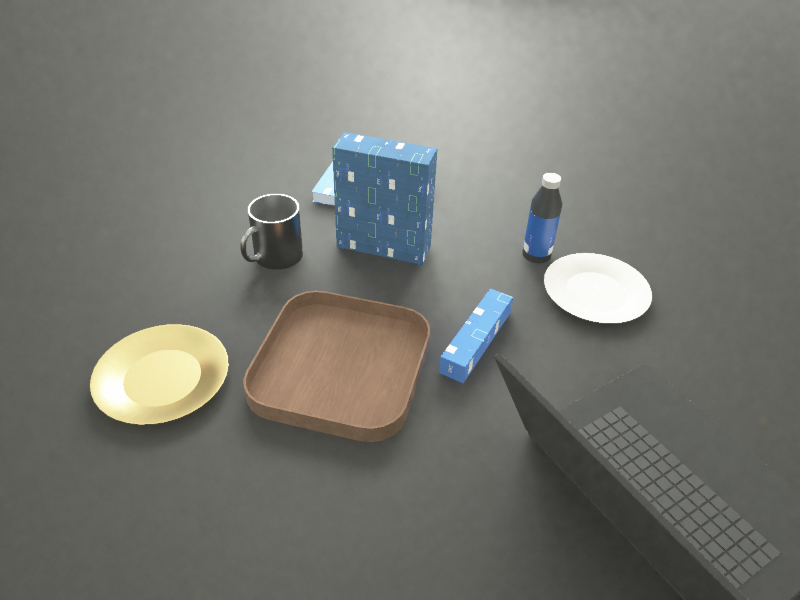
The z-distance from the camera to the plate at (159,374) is 103.2 centimetres.
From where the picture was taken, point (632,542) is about 84.6 centimetres away.
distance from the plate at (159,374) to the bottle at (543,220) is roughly 67.0 centimetres
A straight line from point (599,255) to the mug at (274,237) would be 57.6 centimetres long.
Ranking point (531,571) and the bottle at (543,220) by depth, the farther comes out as the bottle at (543,220).
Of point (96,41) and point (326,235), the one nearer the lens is point (326,235).
